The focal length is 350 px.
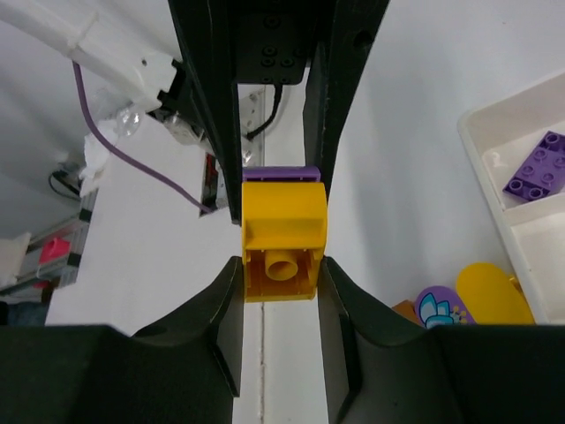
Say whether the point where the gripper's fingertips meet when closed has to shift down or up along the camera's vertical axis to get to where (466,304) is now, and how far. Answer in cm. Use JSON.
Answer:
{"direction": "down", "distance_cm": 4.9}

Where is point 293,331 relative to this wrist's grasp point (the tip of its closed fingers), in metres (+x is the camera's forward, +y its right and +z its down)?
(0.244, 0.008, 0.109)

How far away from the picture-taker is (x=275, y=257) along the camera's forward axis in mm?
136

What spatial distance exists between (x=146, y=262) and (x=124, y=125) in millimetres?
422

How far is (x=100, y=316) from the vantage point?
0.635 m

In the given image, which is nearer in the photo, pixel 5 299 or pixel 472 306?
pixel 472 306

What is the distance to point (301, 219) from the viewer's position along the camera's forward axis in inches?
5.05

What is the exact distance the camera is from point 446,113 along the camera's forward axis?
37.6cm

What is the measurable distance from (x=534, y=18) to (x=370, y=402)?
17.60 inches

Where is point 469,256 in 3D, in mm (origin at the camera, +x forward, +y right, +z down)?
(313, 163, 37)

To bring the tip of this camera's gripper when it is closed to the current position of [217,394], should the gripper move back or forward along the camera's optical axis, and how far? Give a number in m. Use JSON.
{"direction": "back", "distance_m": 0.068}

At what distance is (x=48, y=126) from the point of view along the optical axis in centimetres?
109.5

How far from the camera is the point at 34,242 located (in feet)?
3.081

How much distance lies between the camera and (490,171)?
1.063 feet

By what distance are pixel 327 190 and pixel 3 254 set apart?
110.8cm

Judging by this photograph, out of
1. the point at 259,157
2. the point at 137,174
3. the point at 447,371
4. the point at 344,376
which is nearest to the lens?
the point at 447,371

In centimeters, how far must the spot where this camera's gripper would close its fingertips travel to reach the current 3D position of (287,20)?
10.7

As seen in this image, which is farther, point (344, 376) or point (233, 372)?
point (233, 372)

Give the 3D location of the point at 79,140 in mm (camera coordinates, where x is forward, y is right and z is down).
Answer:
(1155, -702, -253)

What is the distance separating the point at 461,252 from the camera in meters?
0.318

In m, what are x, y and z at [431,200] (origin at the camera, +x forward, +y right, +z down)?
(0.352, 0.145, -0.016)

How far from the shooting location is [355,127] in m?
0.445

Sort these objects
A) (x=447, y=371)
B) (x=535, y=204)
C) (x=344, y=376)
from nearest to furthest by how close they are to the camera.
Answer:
(x=447, y=371) → (x=344, y=376) → (x=535, y=204)

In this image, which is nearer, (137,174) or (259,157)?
(259,157)

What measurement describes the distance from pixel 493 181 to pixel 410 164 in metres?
0.086

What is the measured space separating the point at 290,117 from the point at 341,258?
24.6 centimetres

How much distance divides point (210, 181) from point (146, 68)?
217 mm
